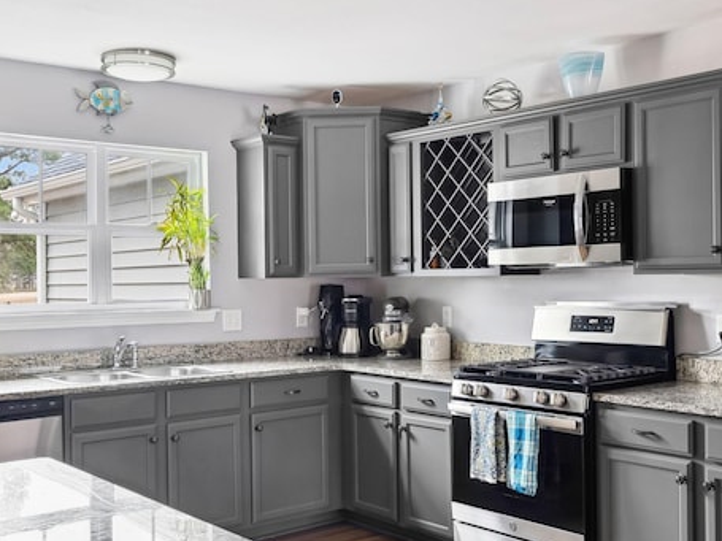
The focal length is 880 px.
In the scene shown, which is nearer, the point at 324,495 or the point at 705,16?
the point at 705,16

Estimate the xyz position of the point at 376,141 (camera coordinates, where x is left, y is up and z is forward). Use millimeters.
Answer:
(-87, 706, 4815)

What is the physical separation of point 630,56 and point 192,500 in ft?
9.69

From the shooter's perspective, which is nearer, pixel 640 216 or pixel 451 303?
pixel 640 216

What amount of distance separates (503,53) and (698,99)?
1114mm

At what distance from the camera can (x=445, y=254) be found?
4621 mm

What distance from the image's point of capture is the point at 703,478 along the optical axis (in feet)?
10.1

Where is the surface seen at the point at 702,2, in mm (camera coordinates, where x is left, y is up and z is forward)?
(-1357, 1067, 3460)

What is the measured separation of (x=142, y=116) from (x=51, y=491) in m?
3.23

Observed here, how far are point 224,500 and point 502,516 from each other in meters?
1.41

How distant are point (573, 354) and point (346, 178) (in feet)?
5.21

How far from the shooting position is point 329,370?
4.65 meters

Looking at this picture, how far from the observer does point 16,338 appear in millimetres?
4347

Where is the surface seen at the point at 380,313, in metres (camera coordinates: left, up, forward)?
(-0.12, -0.27, 5.44)

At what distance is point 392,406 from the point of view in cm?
439

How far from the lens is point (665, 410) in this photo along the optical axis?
10.5ft

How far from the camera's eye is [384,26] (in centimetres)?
378

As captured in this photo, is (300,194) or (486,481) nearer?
(486,481)

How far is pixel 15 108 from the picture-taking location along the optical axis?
4.36 meters

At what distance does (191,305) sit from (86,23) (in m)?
1.74

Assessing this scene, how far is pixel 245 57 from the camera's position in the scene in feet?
14.2
